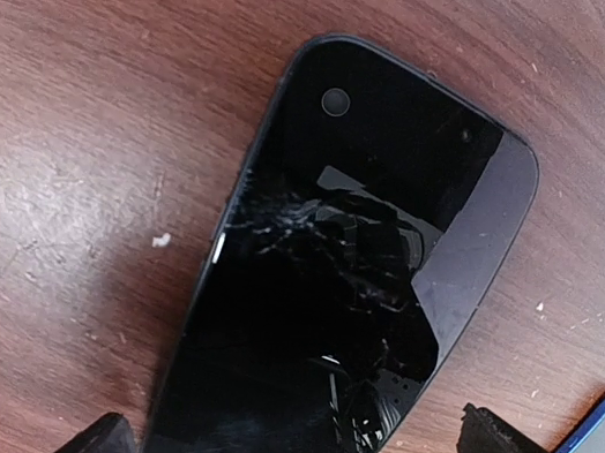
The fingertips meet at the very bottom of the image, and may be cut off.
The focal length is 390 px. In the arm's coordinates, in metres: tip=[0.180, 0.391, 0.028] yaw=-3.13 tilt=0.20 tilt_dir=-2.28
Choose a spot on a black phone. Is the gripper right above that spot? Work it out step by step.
Black phone: at (381, 198)
Going straight down, the gripper lands at: (290, 405)
Error right in the image ≈ 0.023 m
Error up in the image ≈ 0.059 m
Image right, in the arm's axes = (cos(yaw), sin(yaw)) = (cos(-3.13), sin(-3.13)) = (-1.000, -0.012)
Image up, in the arm's axes = (-sin(yaw), cos(yaw)) = (0.012, -1.000)
Move = error right · image right + error up · image up = 0.023 · (-1.000, -0.012) + 0.059 · (0.012, -1.000) = (-0.022, -0.059) m
Goal = tip + move = (0.180, 0.391) + (-0.022, -0.059) = (0.158, 0.332) m
Distance to move = √((-0.022)² + (-0.059)²) = 0.063 m
Lined up (within 0.02 m)? 0.063 ≥ 0.02, so no
